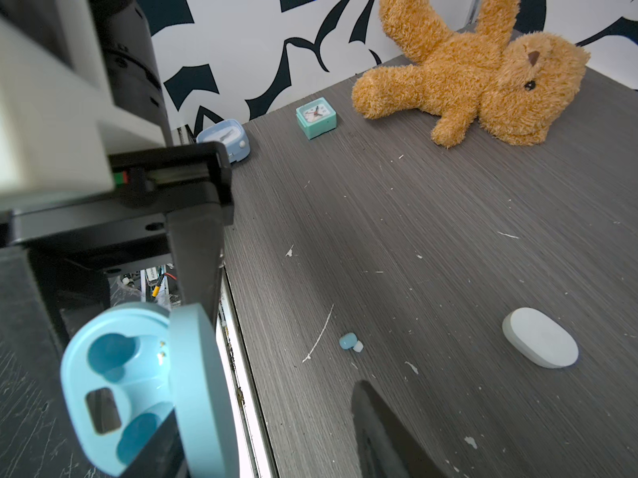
Estimate the true distance between point (235, 23) and point (509, 125). 0.49 m
What's the camera's distance to point (30, 422)? 0.29 m
How far into the scene is point (479, 138), counting from the camera? 0.49 m
Camera distance of point (578, 20)? 0.57 m
Tell me the distance from the camera to point (509, 125). 0.45 m
Can you see whether point (235, 23) or point (307, 276) is farther from the camera? point (235, 23)
What is the direct line distance between point (578, 20) and point (350, 277)? 0.63 m
Depth of point (350, 277) from the viewer? 0.38 m
